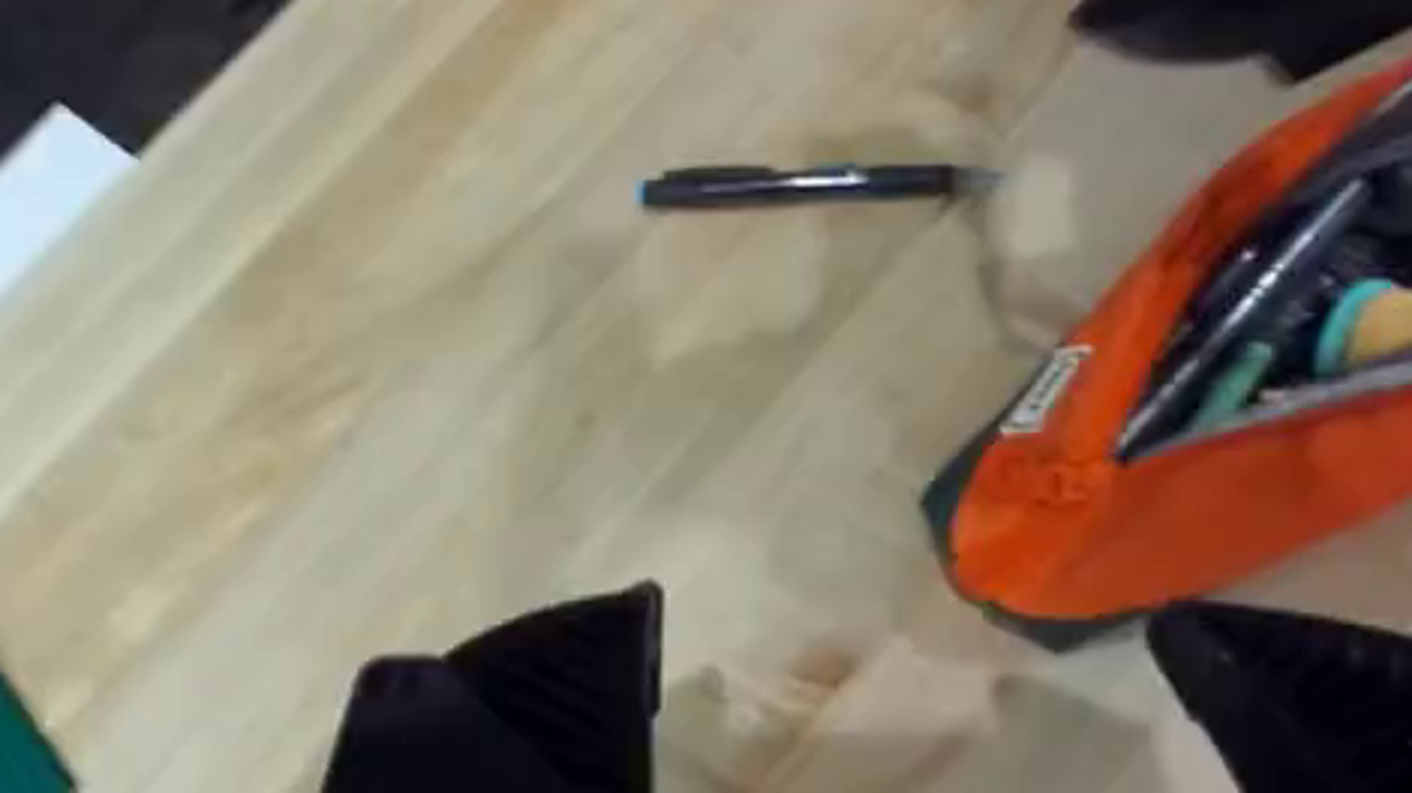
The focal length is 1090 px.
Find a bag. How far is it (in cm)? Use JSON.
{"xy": [1272, 428], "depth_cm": 32.1}
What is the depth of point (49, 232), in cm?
86.7
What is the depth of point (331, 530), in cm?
44.4
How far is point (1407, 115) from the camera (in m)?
0.356
